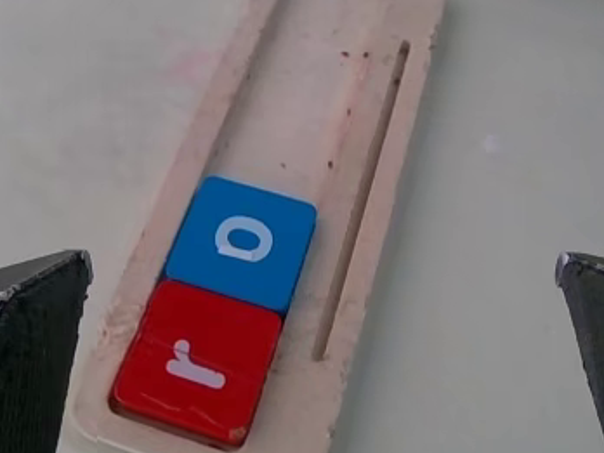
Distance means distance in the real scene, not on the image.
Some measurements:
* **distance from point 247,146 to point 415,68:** 2.3 inches
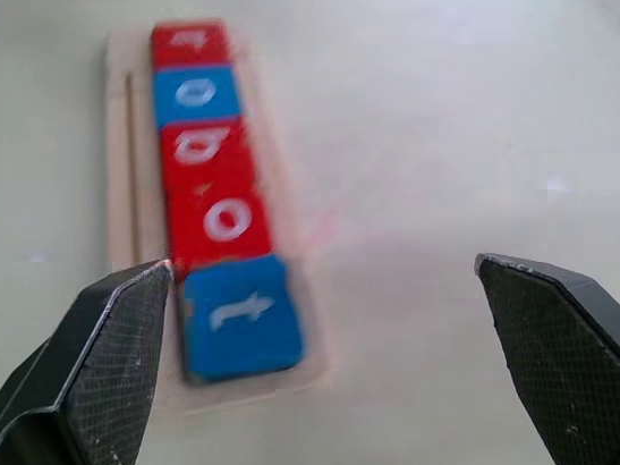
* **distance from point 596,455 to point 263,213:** 4.3 inches
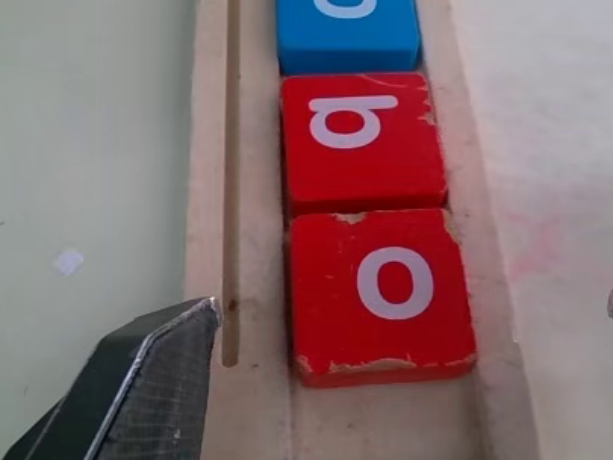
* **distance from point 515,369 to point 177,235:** 2.8 inches
